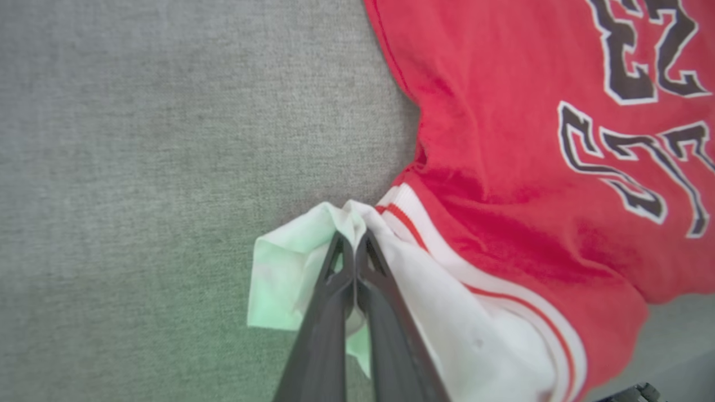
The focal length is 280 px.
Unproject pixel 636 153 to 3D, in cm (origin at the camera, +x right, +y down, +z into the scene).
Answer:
(14.1, -2.4, 13.3)

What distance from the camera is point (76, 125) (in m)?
0.097

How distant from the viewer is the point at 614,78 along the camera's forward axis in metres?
0.140

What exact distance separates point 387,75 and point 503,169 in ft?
0.211

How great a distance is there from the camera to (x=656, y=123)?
5.61 inches

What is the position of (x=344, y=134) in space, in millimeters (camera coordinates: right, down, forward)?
(-5, -27, 112)

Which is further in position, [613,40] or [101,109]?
[613,40]

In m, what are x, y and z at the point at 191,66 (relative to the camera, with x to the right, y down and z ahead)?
(-0.064, -0.052, 0.103)

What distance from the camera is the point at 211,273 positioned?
4.15 inches

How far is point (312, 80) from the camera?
110 millimetres

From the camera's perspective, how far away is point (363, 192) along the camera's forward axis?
0.114 metres

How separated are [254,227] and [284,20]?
0.277ft

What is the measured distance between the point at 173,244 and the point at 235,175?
34mm

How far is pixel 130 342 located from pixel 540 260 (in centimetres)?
16.3

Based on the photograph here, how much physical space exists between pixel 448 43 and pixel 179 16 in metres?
0.109

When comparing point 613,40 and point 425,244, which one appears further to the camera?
point 613,40

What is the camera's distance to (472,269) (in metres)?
0.111

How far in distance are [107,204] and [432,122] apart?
127mm

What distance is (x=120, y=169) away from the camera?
99 mm

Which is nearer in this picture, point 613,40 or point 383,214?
point 383,214

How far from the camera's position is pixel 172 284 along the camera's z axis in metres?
0.103
